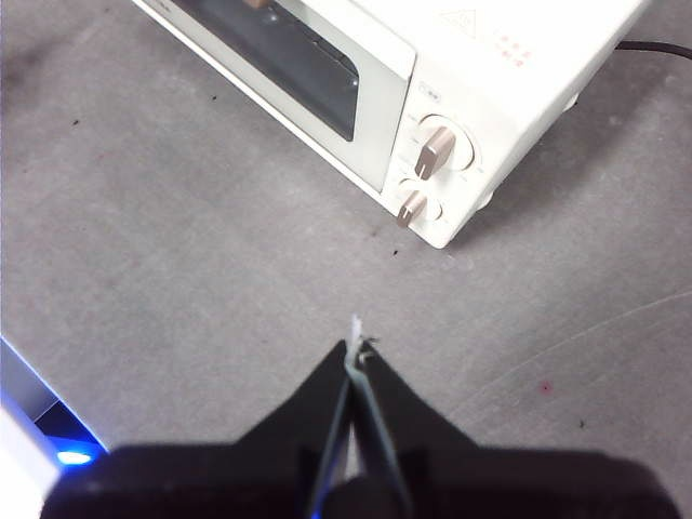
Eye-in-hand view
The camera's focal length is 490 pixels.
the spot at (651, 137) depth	47.1 centimeters
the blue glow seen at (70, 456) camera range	35.2 centimeters
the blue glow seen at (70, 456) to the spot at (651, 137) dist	56.7 centimeters
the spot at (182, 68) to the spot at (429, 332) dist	32.6 centimeters
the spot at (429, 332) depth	39.2 centimeters
